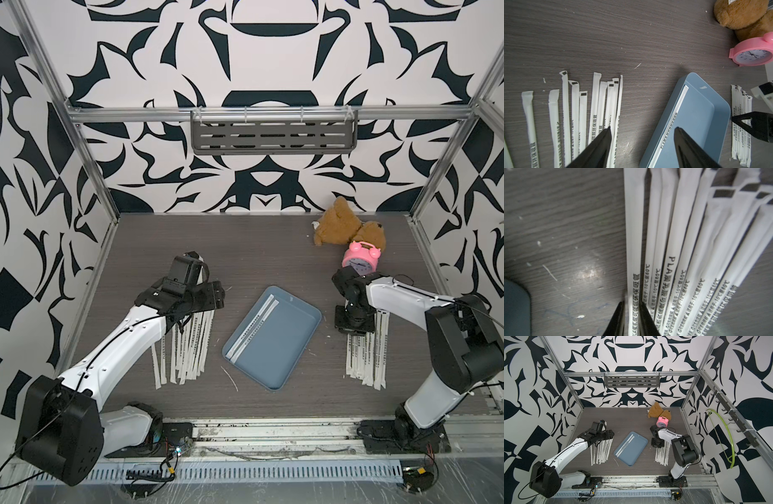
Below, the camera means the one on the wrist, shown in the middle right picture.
Input: In gripper coordinates, how is the outermost straw at (633, 255) offset from the fingertips? A rough figure will do.
Output: 0cm left, then 5cm up, then 0cm forward
